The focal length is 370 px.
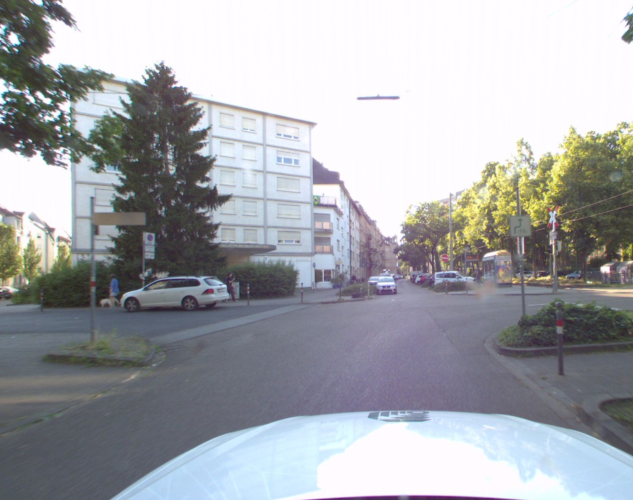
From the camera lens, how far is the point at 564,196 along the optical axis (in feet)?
97.5

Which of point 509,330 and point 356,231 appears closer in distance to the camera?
point 509,330

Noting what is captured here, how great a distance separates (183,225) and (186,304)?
24.0 ft

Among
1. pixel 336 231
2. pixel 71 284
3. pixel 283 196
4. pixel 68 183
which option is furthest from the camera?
pixel 336 231

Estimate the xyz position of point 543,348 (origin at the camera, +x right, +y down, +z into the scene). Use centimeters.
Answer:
(394, 168, 577)

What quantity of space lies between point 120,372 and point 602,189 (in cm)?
3742

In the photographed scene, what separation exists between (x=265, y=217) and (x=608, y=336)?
37790 mm

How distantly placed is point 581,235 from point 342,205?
101ft

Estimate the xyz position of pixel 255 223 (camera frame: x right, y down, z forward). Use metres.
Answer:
(-6.02, -2.71, 41.48)

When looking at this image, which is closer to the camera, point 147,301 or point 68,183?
point 147,301

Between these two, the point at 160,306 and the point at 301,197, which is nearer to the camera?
the point at 160,306

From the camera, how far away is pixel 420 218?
49.4 meters

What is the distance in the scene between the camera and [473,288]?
89.3ft

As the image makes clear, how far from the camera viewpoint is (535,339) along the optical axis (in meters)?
6.08

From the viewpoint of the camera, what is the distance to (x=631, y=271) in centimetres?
2336

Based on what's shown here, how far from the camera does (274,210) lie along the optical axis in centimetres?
4231

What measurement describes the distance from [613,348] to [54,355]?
32.9ft

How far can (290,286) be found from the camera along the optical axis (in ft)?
93.6

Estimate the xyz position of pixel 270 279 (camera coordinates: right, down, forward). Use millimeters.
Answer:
(-2802, 1957, 25929)

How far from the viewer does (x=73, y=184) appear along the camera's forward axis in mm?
36359

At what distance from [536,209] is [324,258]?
24636 mm

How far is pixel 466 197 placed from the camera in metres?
73.1

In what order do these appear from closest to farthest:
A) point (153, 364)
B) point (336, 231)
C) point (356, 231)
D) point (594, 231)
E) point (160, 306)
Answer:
point (153, 364), point (160, 306), point (594, 231), point (336, 231), point (356, 231)
